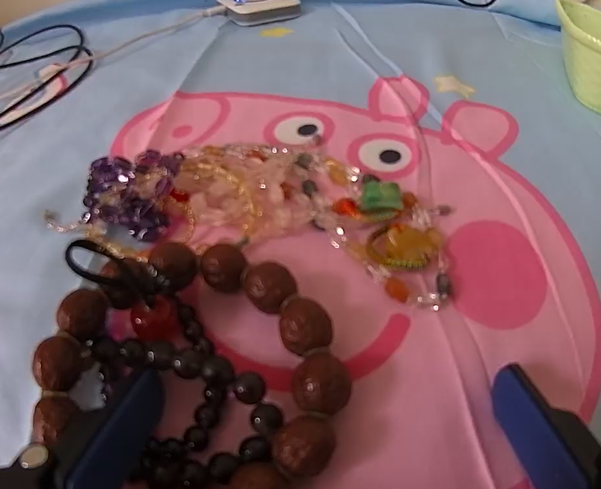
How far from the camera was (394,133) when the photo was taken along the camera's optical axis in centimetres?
18.8

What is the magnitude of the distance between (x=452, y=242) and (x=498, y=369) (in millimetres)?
52

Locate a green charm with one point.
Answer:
(380, 197)

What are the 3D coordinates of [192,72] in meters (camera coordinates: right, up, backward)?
(-0.074, 0.116, -0.247)

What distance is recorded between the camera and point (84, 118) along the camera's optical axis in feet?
0.73

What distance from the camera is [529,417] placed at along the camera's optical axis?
7.8 cm

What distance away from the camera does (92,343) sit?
10.6cm

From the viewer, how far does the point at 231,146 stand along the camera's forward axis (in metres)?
0.19

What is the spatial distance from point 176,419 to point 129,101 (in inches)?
7.96

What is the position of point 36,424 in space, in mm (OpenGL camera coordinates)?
(-77, -50, -88)

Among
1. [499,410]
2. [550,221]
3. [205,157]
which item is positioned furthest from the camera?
[205,157]

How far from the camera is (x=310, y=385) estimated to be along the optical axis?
99 mm

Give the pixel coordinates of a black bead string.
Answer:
(205,415)

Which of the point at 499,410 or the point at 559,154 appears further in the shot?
the point at 559,154

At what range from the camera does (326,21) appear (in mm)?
304

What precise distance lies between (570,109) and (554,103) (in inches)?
0.48

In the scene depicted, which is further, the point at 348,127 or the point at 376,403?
the point at 348,127

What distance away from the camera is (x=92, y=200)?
15.2cm

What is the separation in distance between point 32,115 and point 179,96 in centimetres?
12.8
